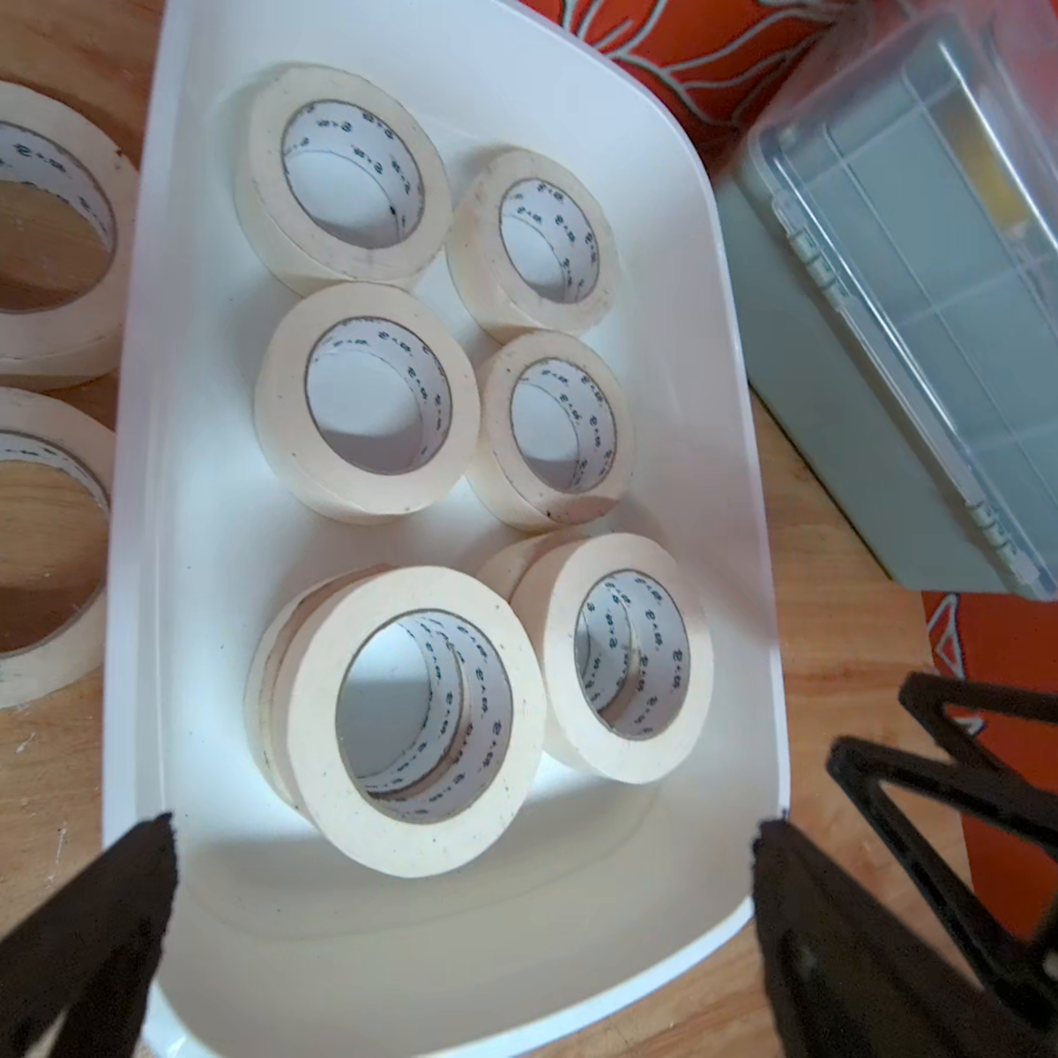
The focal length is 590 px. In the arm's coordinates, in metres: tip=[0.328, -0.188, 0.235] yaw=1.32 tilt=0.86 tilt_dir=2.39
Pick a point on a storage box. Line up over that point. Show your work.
Storage box: pixel (187, 550)
Going straight down, the gripper lands at: (234, 738)
Gap right in the image ≈ -0.029 m
Gap up in the image ≈ 0.079 m
Image right, in the arm's axes = (cos(yaw), sin(yaw)) = (cos(1.32), sin(1.32)) = (0.248, 0.969)
Image up, in the arm's axes = (-sin(yaw), cos(yaw)) = (-0.969, 0.248)
Move = gap right × image right + gap up × image up = -0.029 × (0.248, 0.969) + 0.079 × (-0.969, 0.248) = (-0.084, -0.009) m
Goal = tip + move = (0.328, -0.188) + (-0.084, -0.009) = (0.244, -0.197) m
Distance to move = √((-0.084)² + (-0.009)²) = 0.084 m
Lined up before the move (within 0.02 m)? 0.084 ≥ 0.02, so no
